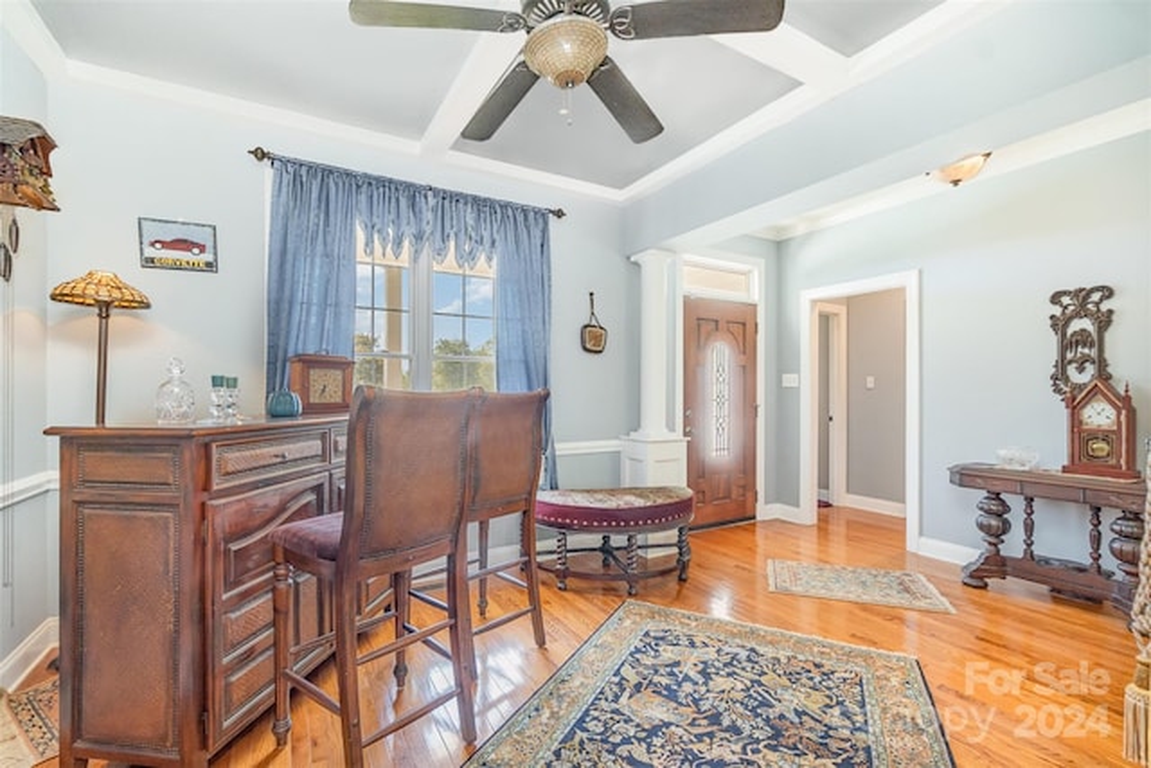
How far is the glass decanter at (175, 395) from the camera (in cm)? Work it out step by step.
Opposite edges: (175, 357), (175, 424)
True size ≈ 25.9 cm
Size in the image = 424 − 357 = 67 px
Focal length ≈ 510 px
Distance = focal length × true size ÷ size in the image = 510 × 25.9 ÷ 67 = 197.1 cm
